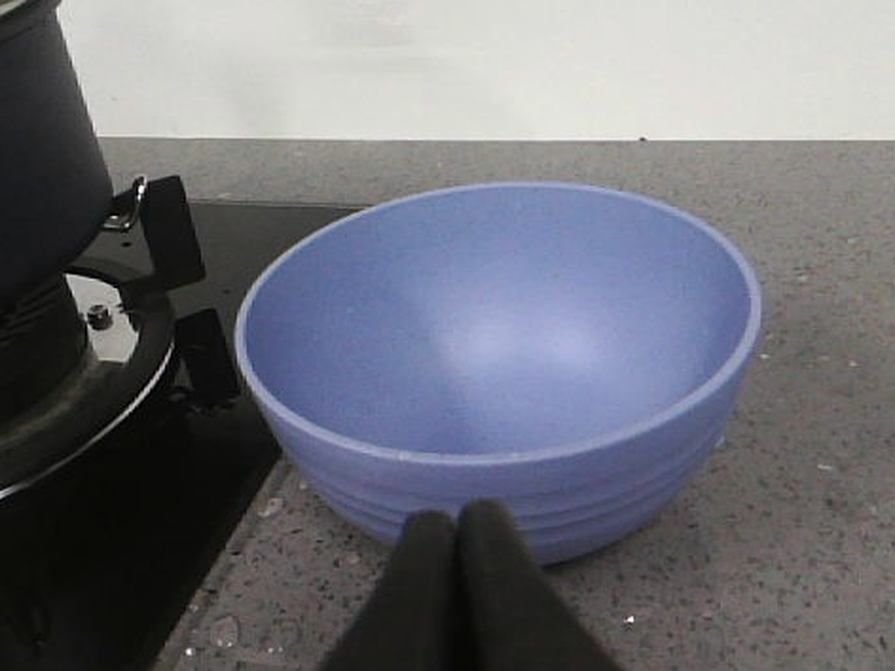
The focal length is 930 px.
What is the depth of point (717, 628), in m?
0.247
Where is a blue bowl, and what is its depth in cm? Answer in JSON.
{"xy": [526, 344], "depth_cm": 33.2}
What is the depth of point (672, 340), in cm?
29.9
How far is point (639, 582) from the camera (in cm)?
26.1
